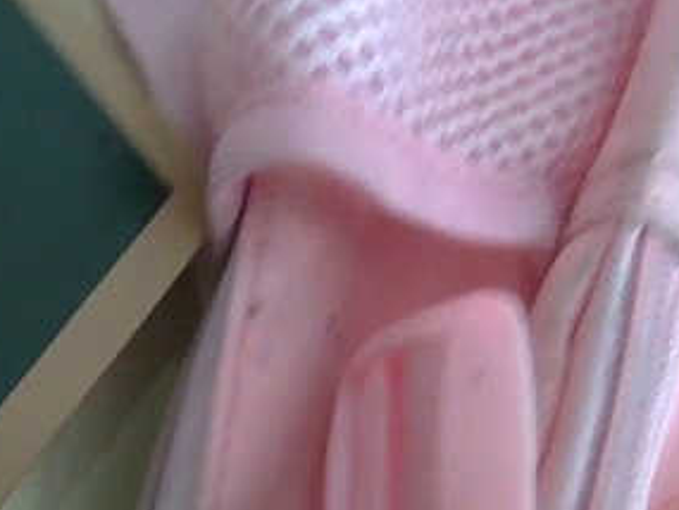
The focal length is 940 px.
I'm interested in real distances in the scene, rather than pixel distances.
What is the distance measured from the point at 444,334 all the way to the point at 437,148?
0.065 ft

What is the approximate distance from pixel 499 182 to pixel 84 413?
0.055 m

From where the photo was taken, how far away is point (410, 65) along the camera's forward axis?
101 millimetres

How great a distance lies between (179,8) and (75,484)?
5.9 centimetres

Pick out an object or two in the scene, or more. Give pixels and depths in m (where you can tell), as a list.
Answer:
- buckle (427, 465)
- backpack (470, 75): 0.106 m

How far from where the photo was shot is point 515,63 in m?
0.109

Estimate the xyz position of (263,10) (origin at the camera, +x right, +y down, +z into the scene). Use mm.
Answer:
(-8, -24, 96)

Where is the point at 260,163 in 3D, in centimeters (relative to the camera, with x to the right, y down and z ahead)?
(-0.8, -0.9, 9.6)

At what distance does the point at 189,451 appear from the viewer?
9.7 centimetres

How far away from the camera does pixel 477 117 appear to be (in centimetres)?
10.6

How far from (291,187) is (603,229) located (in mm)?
33

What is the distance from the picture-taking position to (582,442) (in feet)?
0.323

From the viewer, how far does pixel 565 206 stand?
11.0 centimetres

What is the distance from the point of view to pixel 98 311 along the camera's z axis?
0.322ft

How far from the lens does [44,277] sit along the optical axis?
9.4cm

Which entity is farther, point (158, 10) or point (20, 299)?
point (158, 10)
